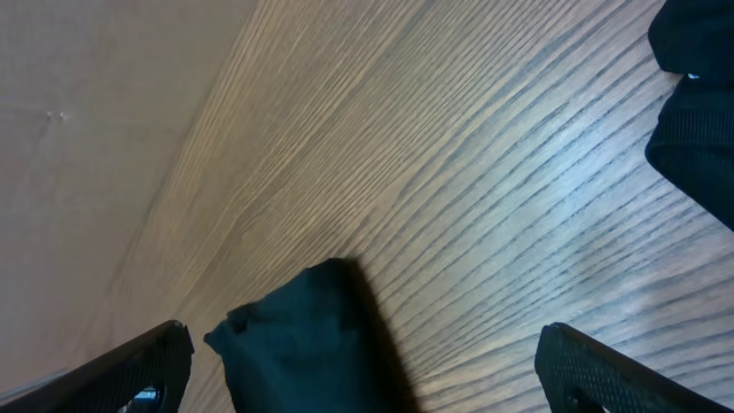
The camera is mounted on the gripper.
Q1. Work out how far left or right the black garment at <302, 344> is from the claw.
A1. For the fingers to line up with the black garment at <302, 344>, the hand should shift 4.7 cm to the left.

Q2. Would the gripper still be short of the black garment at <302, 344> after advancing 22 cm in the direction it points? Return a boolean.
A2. false

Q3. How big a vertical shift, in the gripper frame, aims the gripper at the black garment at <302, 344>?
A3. In the gripper's frame, the black garment at <302, 344> sits relative to its pointing line, up or down, at 14.0 cm down.

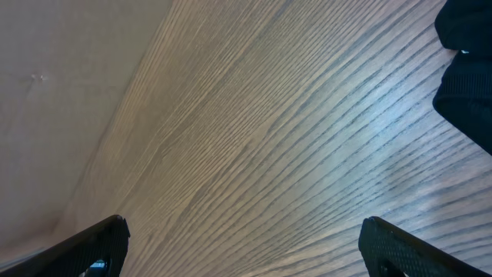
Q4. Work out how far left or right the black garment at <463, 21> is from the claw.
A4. For the fingers to line up with the black garment at <463, 21>, the hand should shift 14.0 cm to the right.

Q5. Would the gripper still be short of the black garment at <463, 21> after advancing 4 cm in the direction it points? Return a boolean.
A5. true

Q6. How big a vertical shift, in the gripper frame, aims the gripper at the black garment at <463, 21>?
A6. In the gripper's frame, the black garment at <463, 21> sits relative to its pointing line, up or down, at 7.2 cm up.

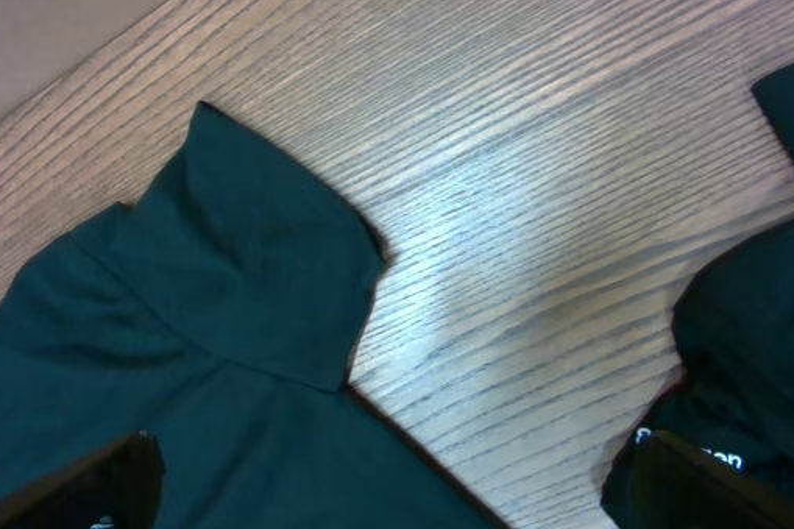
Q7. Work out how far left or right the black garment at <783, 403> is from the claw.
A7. For the fingers to line up with the black garment at <783, 403>, the hand should shift 17.7 cm to the right.

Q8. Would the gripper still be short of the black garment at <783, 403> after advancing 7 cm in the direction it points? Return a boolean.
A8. true

